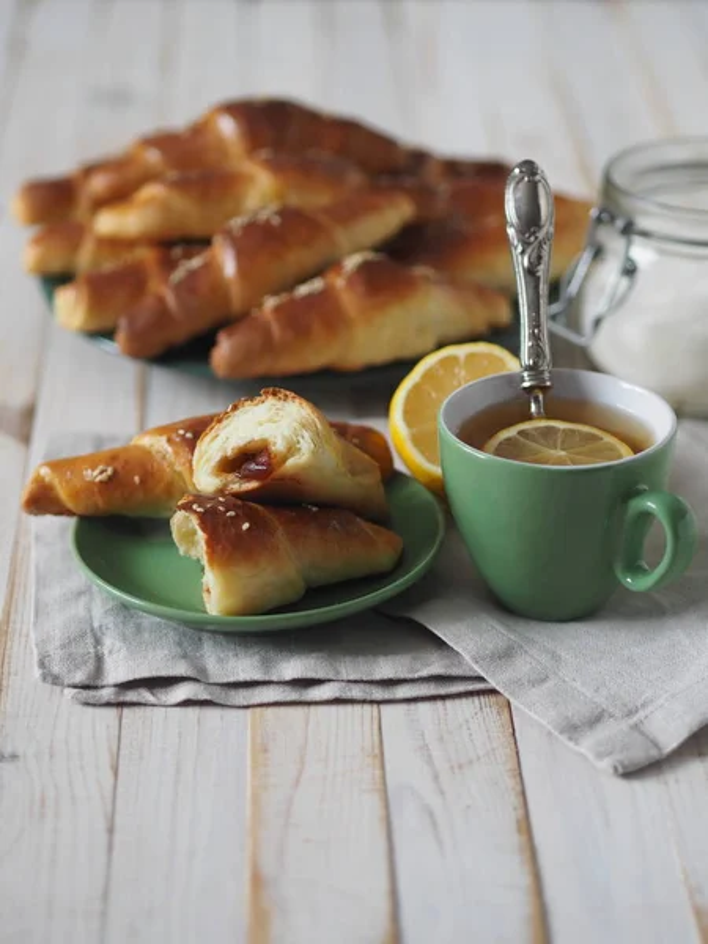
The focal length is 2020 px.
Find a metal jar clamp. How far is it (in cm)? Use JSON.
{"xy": [582, 272], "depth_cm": 91.2}
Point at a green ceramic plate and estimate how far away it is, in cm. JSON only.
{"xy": [296, 384], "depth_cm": 89.8}
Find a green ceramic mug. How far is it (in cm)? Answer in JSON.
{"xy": [565, 505], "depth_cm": 71.1}
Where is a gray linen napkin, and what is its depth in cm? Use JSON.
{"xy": [210, 658], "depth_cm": 72.1}
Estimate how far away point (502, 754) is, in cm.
68.8
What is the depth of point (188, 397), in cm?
93.4
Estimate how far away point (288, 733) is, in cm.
69.6
